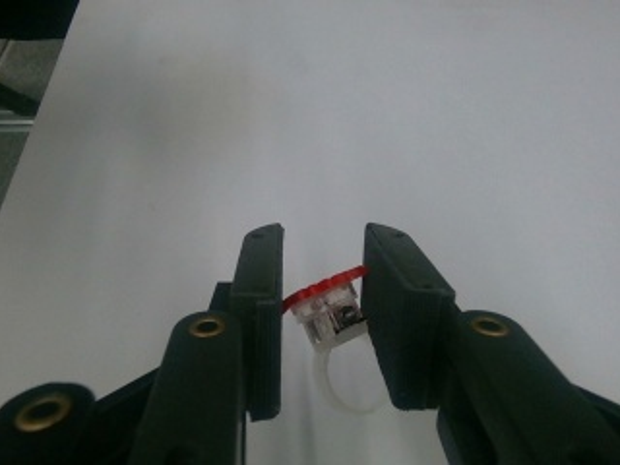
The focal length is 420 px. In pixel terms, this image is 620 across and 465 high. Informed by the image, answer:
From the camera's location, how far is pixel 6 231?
0.157 m

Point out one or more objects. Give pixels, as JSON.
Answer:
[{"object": "small toy ring", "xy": [330, 316]}]

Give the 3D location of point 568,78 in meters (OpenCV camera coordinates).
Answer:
(0.139, -0.083, 0.237)

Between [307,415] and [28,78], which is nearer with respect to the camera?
[307,415]

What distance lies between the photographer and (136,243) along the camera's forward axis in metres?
0.159

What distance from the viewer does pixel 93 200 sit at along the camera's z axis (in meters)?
0.168

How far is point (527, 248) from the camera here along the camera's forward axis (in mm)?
173

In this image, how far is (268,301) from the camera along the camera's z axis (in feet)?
0.228

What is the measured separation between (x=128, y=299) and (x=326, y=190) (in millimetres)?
90

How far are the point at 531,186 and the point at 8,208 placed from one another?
22.2cm

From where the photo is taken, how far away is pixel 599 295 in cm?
16.4

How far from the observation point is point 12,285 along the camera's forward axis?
14.5cm

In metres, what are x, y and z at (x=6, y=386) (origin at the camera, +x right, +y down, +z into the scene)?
(-0.097, 0.049, 0.126)

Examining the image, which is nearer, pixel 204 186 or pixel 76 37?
pixel 204 186

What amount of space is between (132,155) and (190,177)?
30 mm

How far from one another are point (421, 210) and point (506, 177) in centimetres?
4.6

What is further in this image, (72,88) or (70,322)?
(72,88)

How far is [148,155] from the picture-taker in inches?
7.20
